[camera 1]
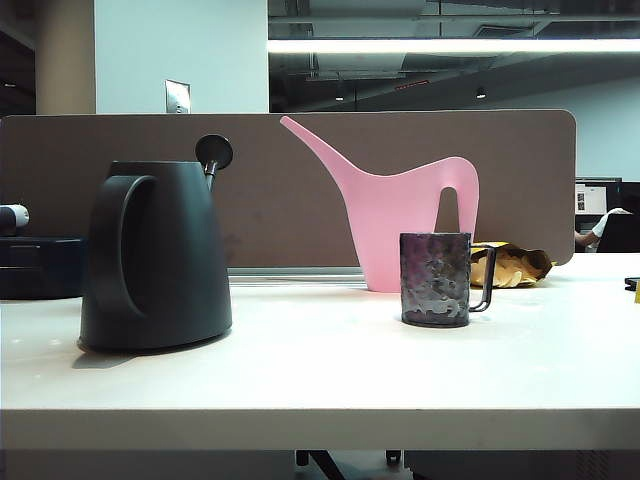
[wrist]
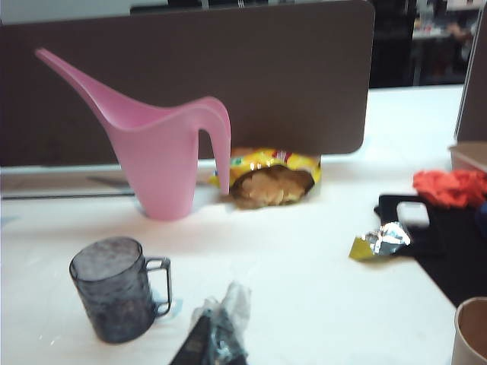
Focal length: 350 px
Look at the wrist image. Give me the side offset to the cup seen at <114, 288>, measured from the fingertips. 5.3 inches left.
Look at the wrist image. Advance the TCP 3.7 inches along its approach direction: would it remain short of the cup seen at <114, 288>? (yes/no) Yes.
